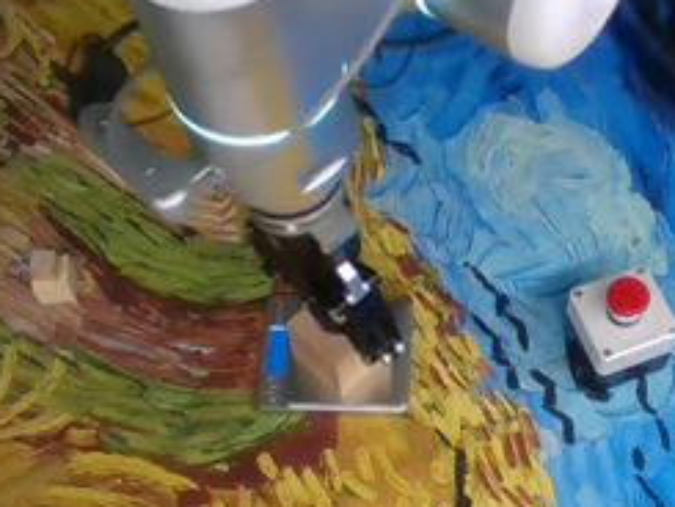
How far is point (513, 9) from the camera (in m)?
0.63
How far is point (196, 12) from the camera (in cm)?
59.0
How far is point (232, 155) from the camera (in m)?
0.70
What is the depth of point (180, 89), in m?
0.66
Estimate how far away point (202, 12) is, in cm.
59.0
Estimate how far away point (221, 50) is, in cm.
61.5
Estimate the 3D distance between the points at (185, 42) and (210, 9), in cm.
3.1
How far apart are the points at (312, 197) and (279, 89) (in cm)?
10.6
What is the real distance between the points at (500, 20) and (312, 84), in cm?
10.6
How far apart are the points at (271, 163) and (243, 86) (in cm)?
7.3
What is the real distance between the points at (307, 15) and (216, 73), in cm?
5.4
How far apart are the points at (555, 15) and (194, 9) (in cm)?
17.4
